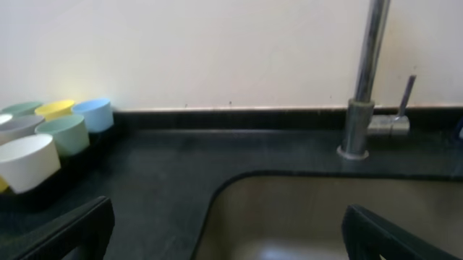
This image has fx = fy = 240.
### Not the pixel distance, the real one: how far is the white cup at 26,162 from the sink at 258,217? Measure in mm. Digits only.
326

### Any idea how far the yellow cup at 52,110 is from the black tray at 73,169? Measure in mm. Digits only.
198

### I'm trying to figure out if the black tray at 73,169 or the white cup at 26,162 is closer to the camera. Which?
white cup

